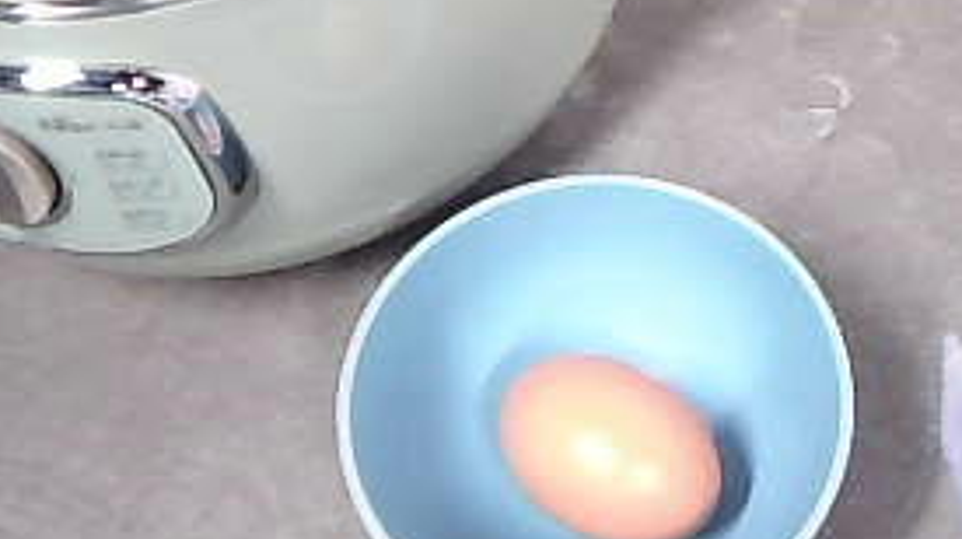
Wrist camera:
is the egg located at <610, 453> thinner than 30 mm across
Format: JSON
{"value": false}

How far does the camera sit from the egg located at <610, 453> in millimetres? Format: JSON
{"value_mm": 378}

